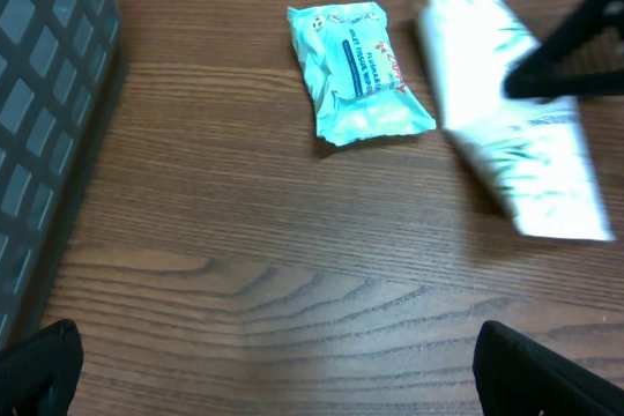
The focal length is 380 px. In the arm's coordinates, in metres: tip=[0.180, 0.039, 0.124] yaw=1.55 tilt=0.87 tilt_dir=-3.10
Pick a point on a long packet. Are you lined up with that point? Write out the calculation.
Long packet: at (518, 136)
Going straight down, the gripper lands at: (288, 359)
Error right in the image ≈ 0.142 m
Error up in the image ≈ 0.124 m
Image right, in the arm's axes = (cos(yaw), sin(yaw)) = (cos(1.55), sin(1.55)) = (0.021, 1.000)
Image up, in the arm's axes = (-sin(yaw), cos(yaw)) = (-1.000, 0.021)
Move = error right * image right + error up * image up = 0.142 * (0.021, 1.000) + 0.124 * (-1.000, 0.021) = (-0.121, 0.145) m
Target = tip + move = (0.180, 0.039) + (-0.121, 0.145) = (0.059, 0.184) m
Length of the move = sqrt((-0.121)^2 + 0.145^2) = 0.189 m
Lined up (within 0.02 m)? 0.189 >= 0.02, so no
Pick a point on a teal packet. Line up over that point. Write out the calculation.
Teal packet: at (369, 108)
Going straight down, the gripper lands at: (288, 359)
Error right in the image ≈ 0.057 m
Error up in the image ≈ 0.155 m
Image right, in the arm's axes = (cos(yaw), sin(yaw)) = (cos(1.55), sin(1.55)) = (0.021, 1.000)
Image up, in the arm's axes = (-sin(yaw), cos(yaw)) = (-1.000, 0.021)
Move = error right * image right + error up * image up = 0.057 * (0.021, 1.000) + 0.155 * (-1.000, 0.021) = (-0.154, 0.060) m
Target = tip + move = (0.180, 0.039) + (-0.154, 0.060) = (0.026, 0.099) m
Length of the move = sqrt((-0.154)^2 + 0.060^2) = 0.165 m
Already lined up (within 0.02 m)? 0.165 >= 0.02, so no
